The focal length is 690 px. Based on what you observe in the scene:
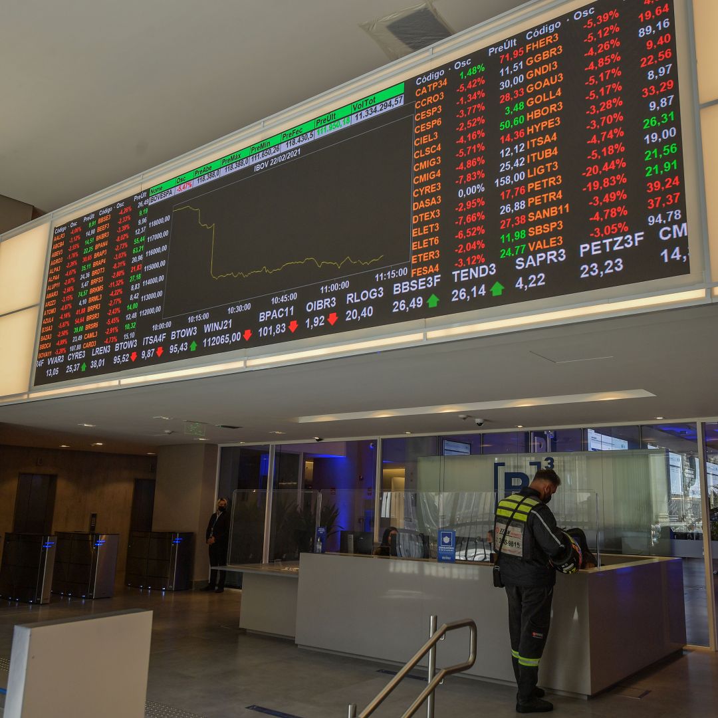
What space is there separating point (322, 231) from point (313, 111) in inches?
39.6

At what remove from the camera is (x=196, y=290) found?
563 cm

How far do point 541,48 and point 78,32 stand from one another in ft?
11.7

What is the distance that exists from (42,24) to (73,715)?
193 inches

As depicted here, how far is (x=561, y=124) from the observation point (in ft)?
12.3

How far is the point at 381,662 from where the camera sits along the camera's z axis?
257 inches

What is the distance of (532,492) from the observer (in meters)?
5.17

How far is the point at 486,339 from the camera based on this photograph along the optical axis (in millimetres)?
3971

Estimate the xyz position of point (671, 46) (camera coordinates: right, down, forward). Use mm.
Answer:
(1560, -1557, 3465)

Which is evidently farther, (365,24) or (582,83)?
(365,24)

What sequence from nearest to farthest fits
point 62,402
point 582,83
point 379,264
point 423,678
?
point 582,83 < point 379,264 < point 423,678 < point 62,402

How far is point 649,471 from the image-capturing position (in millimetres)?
8117

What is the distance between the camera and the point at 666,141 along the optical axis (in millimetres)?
3363

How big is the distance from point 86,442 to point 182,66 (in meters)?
9.31

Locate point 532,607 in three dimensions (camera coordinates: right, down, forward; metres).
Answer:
(1.23, 1.77, 4.95)

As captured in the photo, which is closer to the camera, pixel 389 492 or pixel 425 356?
pixel 425 356

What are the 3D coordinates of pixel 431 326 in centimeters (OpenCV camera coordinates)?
(43, -19, 410)

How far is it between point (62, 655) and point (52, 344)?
5004 mm

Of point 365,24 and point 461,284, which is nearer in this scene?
point 461,284

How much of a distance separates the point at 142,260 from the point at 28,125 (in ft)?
6.65

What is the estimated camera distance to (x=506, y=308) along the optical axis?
3.78 meters

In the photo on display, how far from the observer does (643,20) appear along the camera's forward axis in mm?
3609

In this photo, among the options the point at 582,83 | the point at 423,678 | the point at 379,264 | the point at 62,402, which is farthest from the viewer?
the point at 62,402
